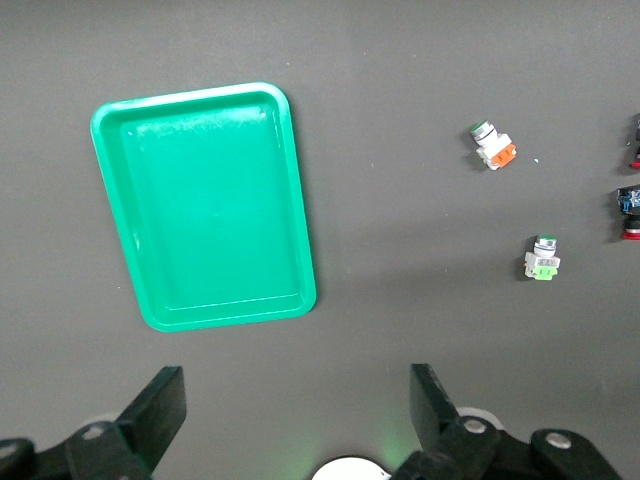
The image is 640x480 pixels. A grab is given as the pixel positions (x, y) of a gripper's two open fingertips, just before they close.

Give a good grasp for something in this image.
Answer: [[471, 157], [506, 130]]

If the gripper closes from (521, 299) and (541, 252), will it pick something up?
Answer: No

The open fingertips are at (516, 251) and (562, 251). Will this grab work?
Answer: Yes

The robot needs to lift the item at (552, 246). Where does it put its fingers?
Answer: [[515, 247], [562, 265]]

